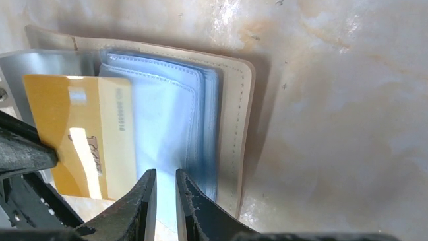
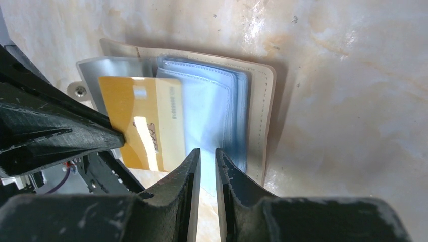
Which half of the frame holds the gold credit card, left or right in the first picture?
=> left
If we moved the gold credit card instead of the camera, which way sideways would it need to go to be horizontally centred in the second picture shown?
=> right
